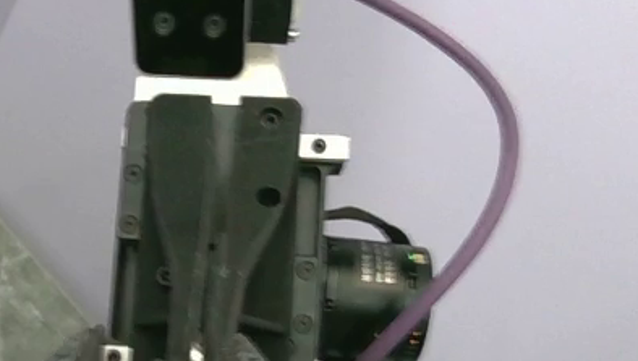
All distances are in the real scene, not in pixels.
Compute the norm of the vector from the spot at (246,182) to the spot at (397,63).
=> 21 inches
Distance between the spot at (543,159) and the spot at (224,284) please
=> 23 inches
Range to the spot at (59,282)?
=> 36 inches
Tell me by how much the spot at (345,89) is farther from the camera than the spot at (246,182).
=> 21 inches
Find the depth of the spot at (397,63).
=> 29 inches
Tell me the distance from the viewpoint to the spot at (543,159).
=> 28 inches
